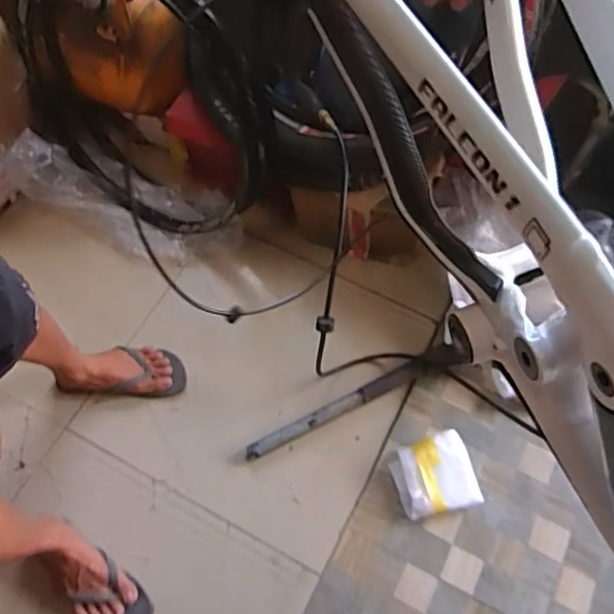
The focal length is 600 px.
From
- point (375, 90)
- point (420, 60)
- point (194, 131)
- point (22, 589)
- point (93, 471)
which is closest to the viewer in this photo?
point (420, 60)

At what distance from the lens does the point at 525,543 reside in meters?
1.140

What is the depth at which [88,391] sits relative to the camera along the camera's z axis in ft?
4.105

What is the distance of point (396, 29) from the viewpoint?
0.367 metres

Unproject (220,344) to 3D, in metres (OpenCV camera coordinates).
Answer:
(-0.199, 0.087, 1.369)

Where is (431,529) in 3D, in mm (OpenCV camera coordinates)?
(244, 435, 1161)

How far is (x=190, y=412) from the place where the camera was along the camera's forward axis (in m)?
1.267

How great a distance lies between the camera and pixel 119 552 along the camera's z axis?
1.113 metres

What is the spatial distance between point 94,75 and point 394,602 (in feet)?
4.206

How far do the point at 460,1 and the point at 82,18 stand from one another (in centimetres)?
105.1

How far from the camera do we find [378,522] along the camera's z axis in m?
1.165

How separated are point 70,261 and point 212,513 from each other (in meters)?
0.696

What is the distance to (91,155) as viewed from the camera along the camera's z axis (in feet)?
4.776

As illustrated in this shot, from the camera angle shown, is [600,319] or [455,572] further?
[455,572]

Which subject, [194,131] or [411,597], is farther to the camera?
[194,131]

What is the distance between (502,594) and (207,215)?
39.34 inches

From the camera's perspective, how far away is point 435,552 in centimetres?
113.9

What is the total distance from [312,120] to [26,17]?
2.084 feet

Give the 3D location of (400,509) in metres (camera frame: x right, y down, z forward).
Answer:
(0.186, 0.402, 1.176)

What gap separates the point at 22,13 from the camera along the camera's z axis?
1223 mm

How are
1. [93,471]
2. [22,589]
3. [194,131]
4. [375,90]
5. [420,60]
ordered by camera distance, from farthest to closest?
1. [194,131]
2. [93,471]
3. [22,589]
4. [375,90]
5. [420,60]

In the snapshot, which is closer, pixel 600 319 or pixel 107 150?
pixel 600 319

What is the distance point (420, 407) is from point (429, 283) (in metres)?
0.297
